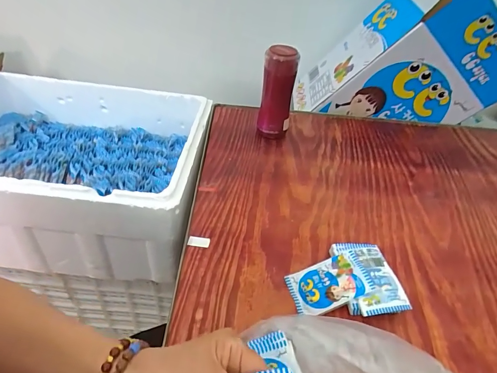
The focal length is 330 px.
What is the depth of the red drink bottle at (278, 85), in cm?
69.2
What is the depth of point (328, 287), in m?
0.435
